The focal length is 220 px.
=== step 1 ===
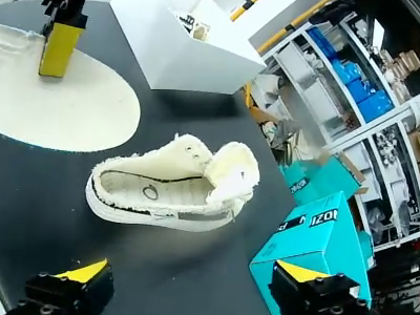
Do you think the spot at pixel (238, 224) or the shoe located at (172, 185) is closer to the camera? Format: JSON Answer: {"result": "shoe located at (172, 185)"}
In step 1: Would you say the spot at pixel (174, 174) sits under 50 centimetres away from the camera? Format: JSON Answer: {"result": true}
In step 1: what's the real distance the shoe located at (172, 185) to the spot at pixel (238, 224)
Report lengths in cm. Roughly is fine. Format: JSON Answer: {"result_cm": 16}
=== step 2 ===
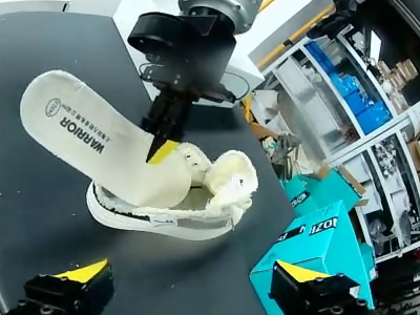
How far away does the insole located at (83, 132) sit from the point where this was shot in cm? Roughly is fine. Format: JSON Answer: {"result_cm": 17}
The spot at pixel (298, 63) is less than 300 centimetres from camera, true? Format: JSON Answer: {"result": true}
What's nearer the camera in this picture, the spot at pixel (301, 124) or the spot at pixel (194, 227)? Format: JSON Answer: {"result": "spot at pixel (194, 227)"}
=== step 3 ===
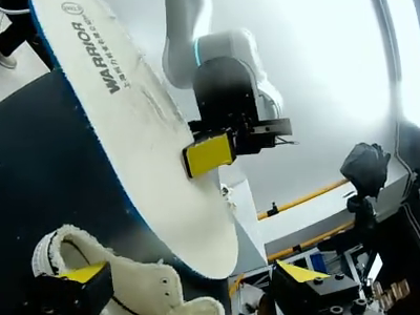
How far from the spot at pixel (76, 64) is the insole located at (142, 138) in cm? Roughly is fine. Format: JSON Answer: {"result_cm": 5}
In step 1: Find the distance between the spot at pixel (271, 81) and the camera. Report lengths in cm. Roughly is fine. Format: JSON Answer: {"result_cm": 238}
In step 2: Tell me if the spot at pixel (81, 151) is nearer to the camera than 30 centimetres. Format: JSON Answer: {"result": true}
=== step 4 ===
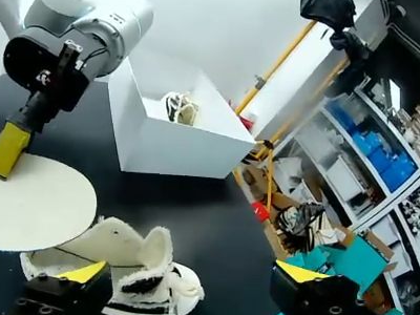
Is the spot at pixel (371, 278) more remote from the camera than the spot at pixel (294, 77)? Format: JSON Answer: {"result": false}
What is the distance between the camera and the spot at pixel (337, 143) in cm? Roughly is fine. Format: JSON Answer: {"result_cm": 190}
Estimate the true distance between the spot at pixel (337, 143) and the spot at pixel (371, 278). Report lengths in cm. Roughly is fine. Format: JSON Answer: {"result_cm": 127}
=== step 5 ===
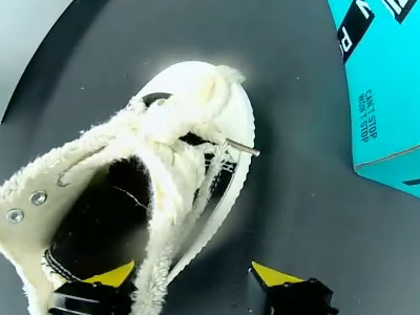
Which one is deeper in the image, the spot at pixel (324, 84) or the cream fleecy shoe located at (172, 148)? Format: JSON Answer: {"result": "spot at pixel (324, 84)"}
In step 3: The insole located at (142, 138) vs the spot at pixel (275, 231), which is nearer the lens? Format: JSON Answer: {"result": "insole located at (142, 138)"}
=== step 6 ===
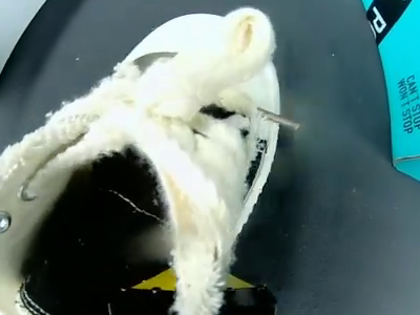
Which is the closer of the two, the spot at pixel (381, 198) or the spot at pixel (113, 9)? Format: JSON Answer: {"result": "spot at pixel (381, 198)"}
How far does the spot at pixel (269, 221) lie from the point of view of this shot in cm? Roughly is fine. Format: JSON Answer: {"result_cm": 13}
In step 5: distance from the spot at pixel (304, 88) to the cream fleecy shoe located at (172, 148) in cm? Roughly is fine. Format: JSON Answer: {"result_cm": 16}
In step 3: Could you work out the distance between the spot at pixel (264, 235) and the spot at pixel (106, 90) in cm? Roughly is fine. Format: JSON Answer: {"result_cm": 232}
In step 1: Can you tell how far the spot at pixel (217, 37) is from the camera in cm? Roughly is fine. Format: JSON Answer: {"result_cm": 62}
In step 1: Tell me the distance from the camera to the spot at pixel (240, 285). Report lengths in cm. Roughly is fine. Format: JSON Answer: {"result_cm": 35}
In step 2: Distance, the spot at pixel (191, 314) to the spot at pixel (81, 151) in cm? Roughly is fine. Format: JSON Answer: {"result_cm": 27}
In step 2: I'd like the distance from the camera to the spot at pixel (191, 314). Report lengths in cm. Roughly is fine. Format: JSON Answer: {"result_cm": 26}
